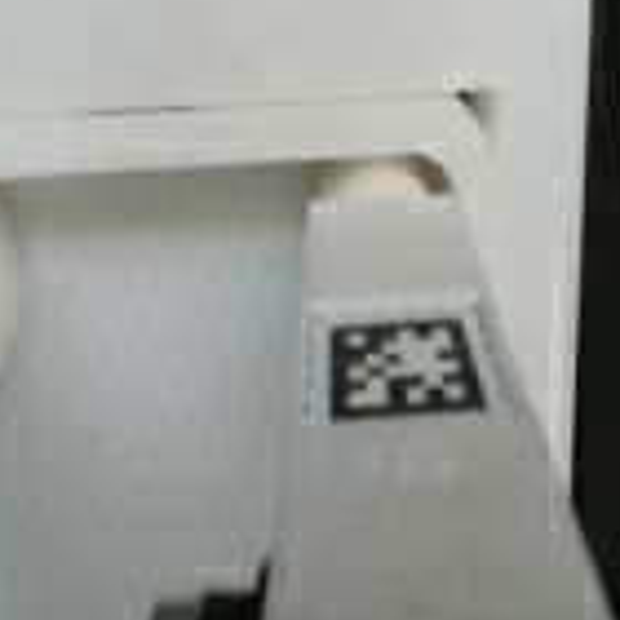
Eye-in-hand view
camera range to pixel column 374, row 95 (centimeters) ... 14.9
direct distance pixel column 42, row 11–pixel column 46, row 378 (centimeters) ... 5.9
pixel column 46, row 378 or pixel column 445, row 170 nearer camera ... pixel column 445, row 170
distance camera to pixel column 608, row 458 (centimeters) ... 19.5
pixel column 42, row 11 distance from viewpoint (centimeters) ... 14.7
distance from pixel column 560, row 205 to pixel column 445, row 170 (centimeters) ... 2.7
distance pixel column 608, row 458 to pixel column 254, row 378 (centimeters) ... 10.1
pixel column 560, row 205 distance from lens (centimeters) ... 15.4
